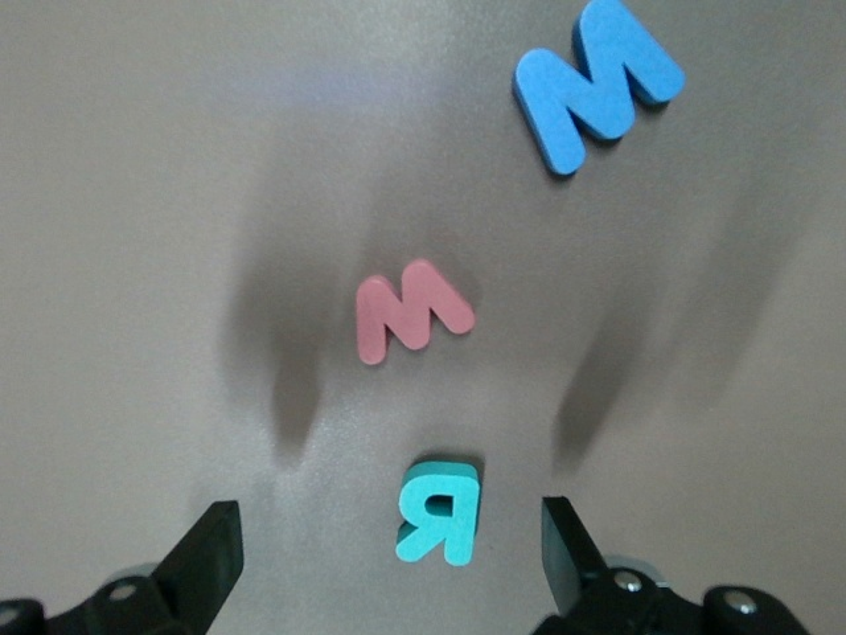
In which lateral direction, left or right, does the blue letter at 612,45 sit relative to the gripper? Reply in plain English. The side of the gripper that the blue letter at 612,45 is on is the right.
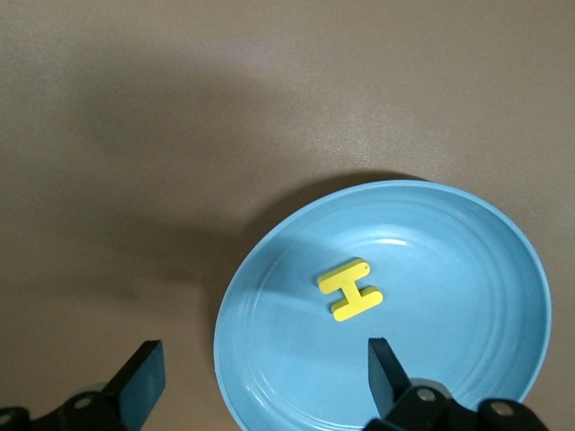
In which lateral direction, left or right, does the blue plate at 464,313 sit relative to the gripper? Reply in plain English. The side of the gripper that the blue plate at 464,313 is on is the right.
